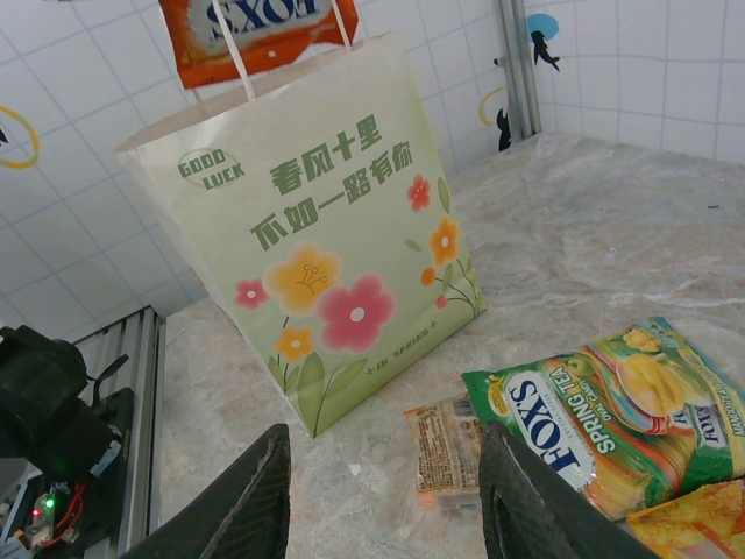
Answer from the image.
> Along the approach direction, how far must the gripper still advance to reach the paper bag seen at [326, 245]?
8.8 in.
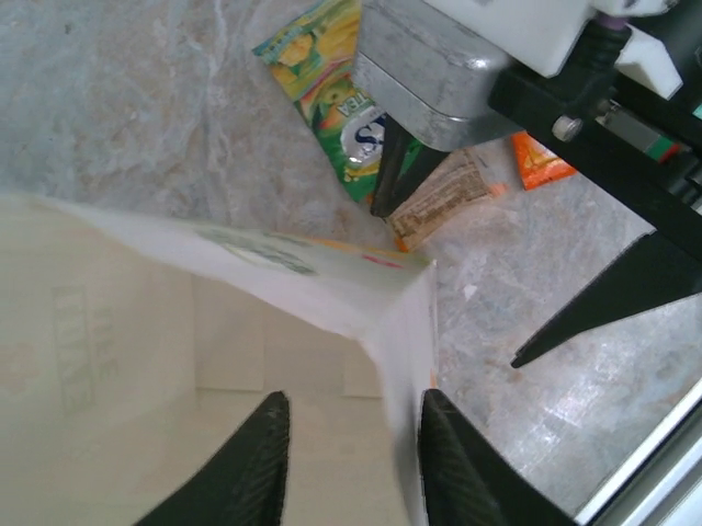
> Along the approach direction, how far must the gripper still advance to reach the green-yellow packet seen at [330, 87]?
11.3 in.
